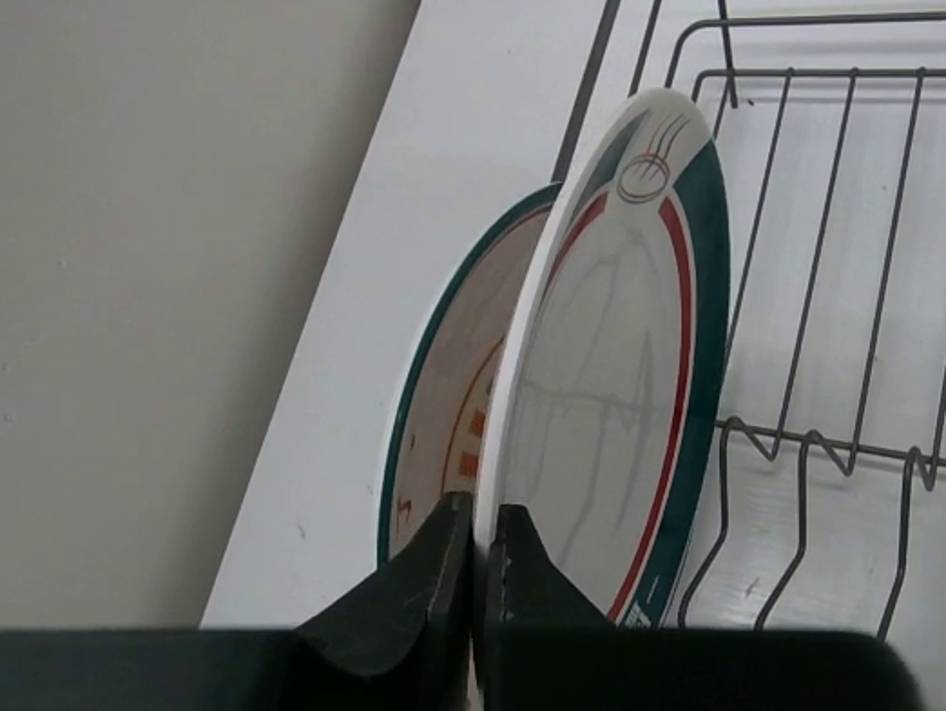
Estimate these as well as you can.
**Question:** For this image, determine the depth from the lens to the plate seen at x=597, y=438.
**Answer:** The camera is 19.6 centimetres from the plate seen at x=597, y=438.

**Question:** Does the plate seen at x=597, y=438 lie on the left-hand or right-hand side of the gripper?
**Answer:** Right, no doubt.

